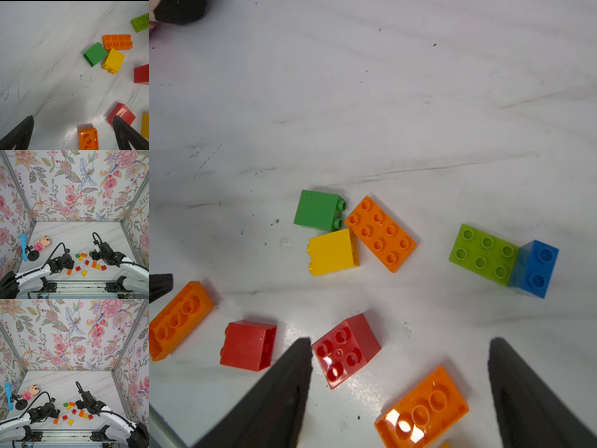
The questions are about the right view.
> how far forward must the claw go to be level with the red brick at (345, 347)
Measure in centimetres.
6.2 centimetres
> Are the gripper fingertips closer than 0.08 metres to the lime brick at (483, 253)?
No
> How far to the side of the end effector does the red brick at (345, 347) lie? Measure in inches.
Left 1.6 inches
